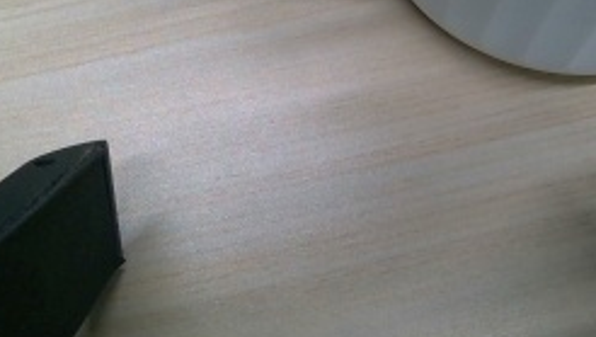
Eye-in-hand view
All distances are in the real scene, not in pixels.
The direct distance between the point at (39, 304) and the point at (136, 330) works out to 30 millimeters.
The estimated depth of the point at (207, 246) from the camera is 101 millimeters.
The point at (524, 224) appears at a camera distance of 100 millimeters.
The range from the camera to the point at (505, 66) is 113 millimeters.
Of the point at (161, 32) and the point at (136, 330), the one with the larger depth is the point at (161, 32).
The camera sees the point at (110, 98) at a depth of 115 millimeters.
